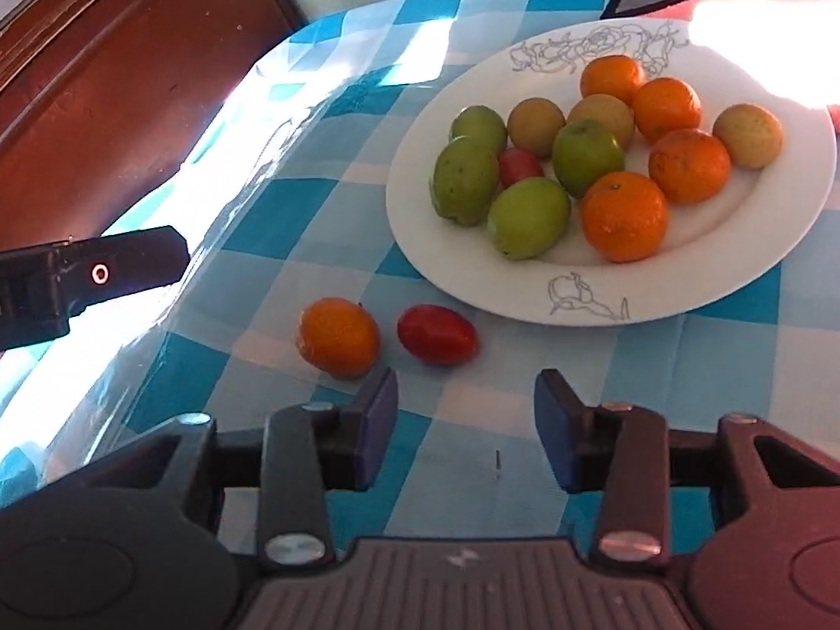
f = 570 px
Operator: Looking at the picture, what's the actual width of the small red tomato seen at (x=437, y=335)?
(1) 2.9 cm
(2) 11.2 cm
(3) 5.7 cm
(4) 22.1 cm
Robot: (1) 2.9 cm
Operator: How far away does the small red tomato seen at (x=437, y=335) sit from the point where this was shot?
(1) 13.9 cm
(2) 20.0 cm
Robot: (2) 20.0 cm
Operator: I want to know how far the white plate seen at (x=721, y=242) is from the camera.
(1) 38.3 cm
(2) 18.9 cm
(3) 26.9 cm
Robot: (2) 18.9 cm
